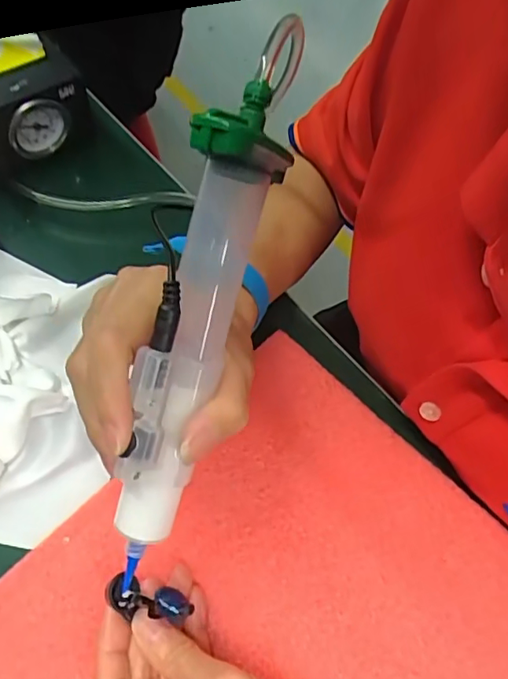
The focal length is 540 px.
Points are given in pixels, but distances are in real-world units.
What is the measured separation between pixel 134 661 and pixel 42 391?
0.143m

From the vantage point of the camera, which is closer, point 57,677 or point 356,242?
point 57,677

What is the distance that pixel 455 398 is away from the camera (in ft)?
0.884

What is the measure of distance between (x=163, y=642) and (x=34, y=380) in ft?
0.520

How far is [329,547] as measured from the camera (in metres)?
0.290

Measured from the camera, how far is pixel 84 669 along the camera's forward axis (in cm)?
25.8

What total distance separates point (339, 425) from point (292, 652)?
120mm

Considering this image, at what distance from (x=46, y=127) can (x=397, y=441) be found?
32.2 centimetres

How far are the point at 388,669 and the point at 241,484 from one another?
11.6 centimetres

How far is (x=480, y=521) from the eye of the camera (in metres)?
0.302

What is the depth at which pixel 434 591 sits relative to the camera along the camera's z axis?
0.933ft

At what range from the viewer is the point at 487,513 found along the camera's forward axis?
30.3 cm

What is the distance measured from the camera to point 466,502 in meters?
0.305

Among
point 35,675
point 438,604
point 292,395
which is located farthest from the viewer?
point 292,395

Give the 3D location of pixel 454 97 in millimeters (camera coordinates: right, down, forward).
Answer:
(88, -107, 239)

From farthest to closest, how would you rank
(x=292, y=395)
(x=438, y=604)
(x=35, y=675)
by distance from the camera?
(x=292, y=395)
(x=438, y=604)
(x=35, y=675)

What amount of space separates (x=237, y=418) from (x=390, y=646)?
15.6 cm

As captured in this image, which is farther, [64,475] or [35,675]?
[64,475]

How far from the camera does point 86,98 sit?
0.389 meters

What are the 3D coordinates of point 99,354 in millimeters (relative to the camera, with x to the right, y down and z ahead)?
(-56, 6, 197)

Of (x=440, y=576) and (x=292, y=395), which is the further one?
(x=292, y=395)

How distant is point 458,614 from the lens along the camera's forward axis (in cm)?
28.1

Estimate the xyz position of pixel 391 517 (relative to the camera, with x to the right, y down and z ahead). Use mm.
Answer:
(76, 98, 300)
